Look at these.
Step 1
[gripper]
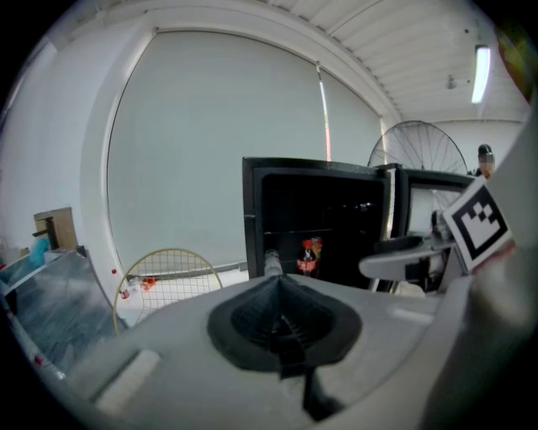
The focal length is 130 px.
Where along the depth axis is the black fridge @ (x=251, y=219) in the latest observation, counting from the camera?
around 9.2 inches
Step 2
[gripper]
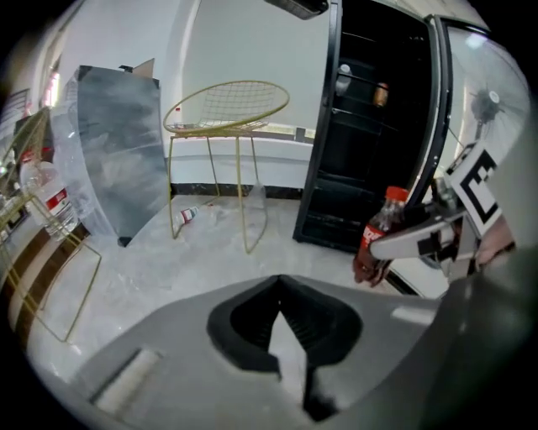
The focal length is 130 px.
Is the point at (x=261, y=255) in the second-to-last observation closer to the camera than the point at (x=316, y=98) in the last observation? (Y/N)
Y
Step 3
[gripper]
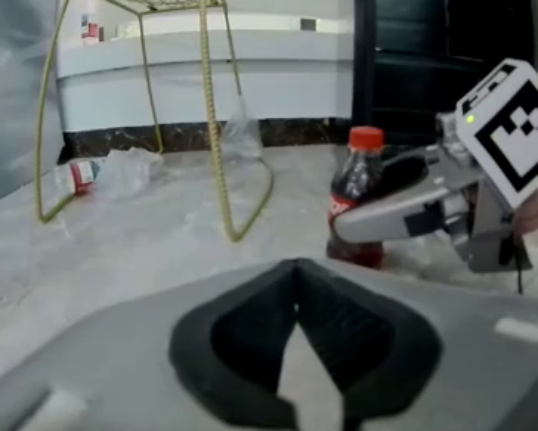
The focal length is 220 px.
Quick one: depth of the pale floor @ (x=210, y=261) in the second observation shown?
around 17.2 inches
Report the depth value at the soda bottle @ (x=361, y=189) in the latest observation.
around 7.1 inches
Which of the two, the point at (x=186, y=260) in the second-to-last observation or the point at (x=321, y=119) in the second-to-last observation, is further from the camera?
the point at (x=186, y=260) in the second-to-last observation
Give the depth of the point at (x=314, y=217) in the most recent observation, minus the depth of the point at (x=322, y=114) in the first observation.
-22.7 inches
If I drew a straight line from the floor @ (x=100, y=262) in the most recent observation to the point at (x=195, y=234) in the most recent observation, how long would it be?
around 5.2 inches
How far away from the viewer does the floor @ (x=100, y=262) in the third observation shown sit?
around 10.2 inches
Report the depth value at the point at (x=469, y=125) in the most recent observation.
around 3.9 inches
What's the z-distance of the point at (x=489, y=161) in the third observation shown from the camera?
around 3.7 inches
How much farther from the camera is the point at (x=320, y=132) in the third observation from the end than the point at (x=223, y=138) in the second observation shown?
12.1 inches
